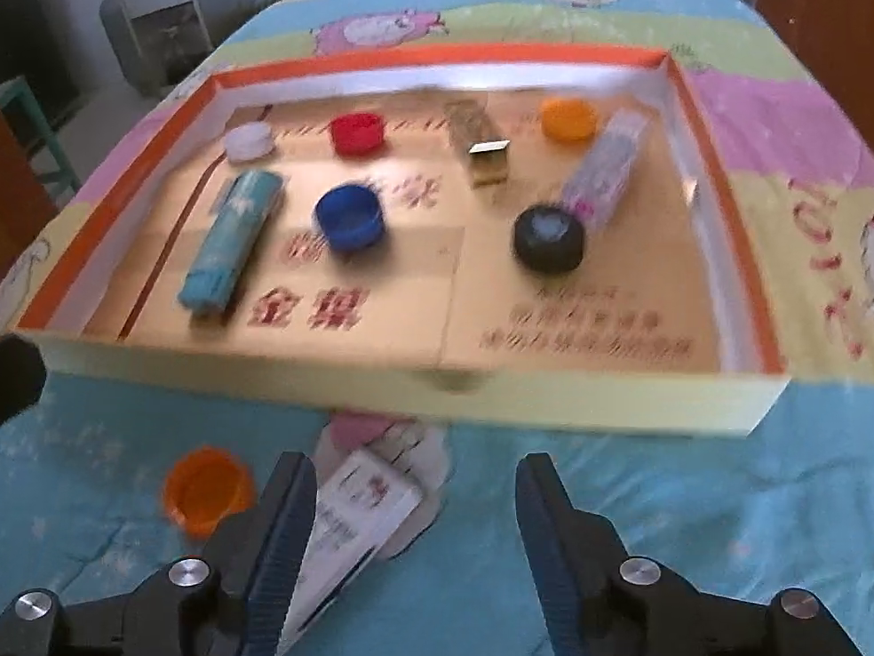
Suppose a calibration error shifted a marker from the black cap located at (551,239) to the red cap located at (358,134). In which direction is the shift, right or left?
Left
To pass between the red cap located at (358,134) and the black cap located at (551,239) without going around either, which side of the red cap located at (358,134) should the fingers skim past, right or left?
Right
